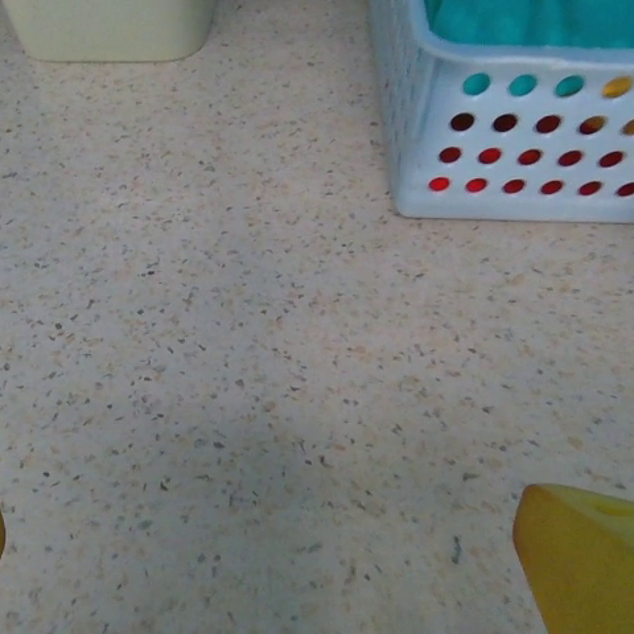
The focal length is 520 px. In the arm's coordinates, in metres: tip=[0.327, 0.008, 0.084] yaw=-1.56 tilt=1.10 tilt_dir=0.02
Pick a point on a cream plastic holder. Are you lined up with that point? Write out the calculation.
Cream plastic holder: at (108, 28)
Going straight down, the gripper lands at: (262, 585)
Gap right in the picture ≈ -0.083 m
Gap up in the picture ≈ 0.284 m
Picture right, in the arm's axes = (cos(yaw), sin(yaw)) = (cos(-1.56), sin(-1.56)) = (0.011, -1.000)
Picture up, in the arm's axes = (-sin(yaw), cos(yaw)) = (1.000, 0.011)
Move = gap right * picture right + gap up * picture up = -0.083 * (0.011, -1.000) + 0.284 * (1.000, 0.011) = (0.283, 0.086) m
New position = tip + move = (0.327, 0.008) + (0.283, 0.086) = (0.610, 0.094) m
Length of the move = sqrt(0.283^2 + 0.086^2) = 0.296 m
Lined up (within 0.02 m)? 0.296 >= 0.02, so no
